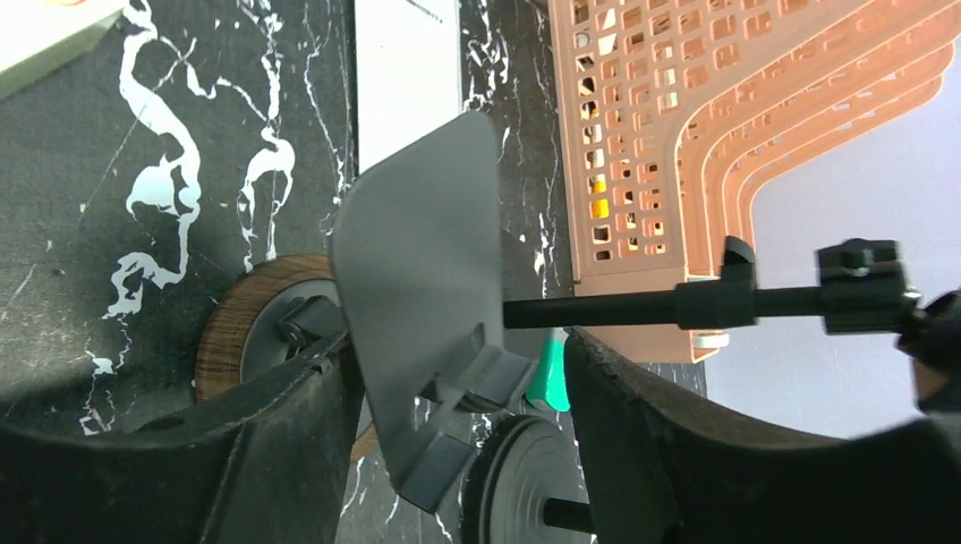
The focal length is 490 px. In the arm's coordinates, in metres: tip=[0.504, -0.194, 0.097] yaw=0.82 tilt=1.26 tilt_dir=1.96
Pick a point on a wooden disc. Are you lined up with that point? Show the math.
Wooden disc: pixel (278, 274)
Spot straight below the gripper: (453, 335)
Gap right in the image ≈ -0.013 m
Gap up in the image ≈ 0.025 m
Image right, in the arm's axes = (cos(yaw), sin(yaw)) = (cos(0.82), sin(0.82)) = (0.682, 0.731)
Image up, in the arm's axes = (-sin(yaw), cos(yaw)) = (-0.731, 0.682)
Move = gap right × image right + gap up × image up = -0.013 × (0.682, 0.731) + 0.025 × (-0.731, 0.682) = (-0.027, 0.008) m
New position = tip + move = (0.504, -0.194) + (-0.027, 0.008) = (0.477, -0.186) m
Length of the move = √((-0.027)² + 0.008²) = 0.028 m
Lined up (within 0.02 m)? 0.028 ≥ 0.02, so no
